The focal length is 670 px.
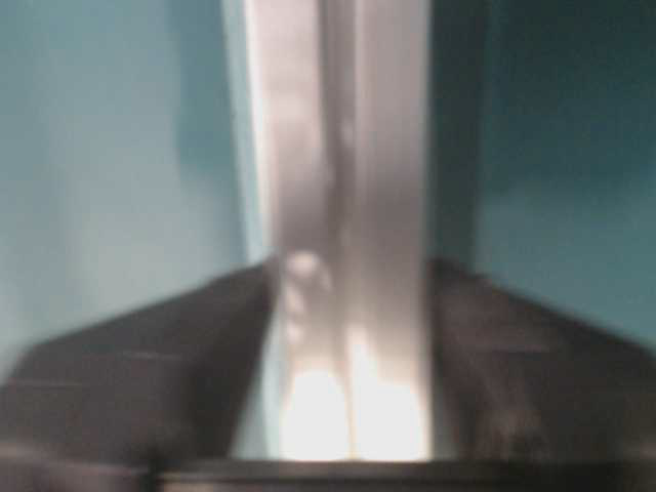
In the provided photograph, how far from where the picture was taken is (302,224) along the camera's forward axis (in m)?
0.120

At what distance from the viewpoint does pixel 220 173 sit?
0.180 metres

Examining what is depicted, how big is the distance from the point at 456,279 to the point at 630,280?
0.283ft

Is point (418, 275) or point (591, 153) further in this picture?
point (591, 153)

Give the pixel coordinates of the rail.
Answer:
(343, 154)

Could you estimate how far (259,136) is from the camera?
4.50 inches

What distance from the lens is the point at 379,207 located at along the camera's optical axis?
0.117 meters

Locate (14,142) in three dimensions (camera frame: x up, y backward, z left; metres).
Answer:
(0.029, -0.172, 0.080)

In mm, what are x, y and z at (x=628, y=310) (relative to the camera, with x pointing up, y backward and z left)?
(-15, -186, -85)

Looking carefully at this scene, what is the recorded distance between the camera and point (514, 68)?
0.160 meters

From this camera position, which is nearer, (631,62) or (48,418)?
(48,418)

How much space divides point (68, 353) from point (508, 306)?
6.6cm

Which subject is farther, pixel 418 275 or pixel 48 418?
pixel 418 275

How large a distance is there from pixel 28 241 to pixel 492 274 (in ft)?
0.422

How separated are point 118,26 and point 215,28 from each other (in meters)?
0.024

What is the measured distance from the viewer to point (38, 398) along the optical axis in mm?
79

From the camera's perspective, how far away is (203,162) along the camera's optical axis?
17.2cm

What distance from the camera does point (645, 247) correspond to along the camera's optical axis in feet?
0.588
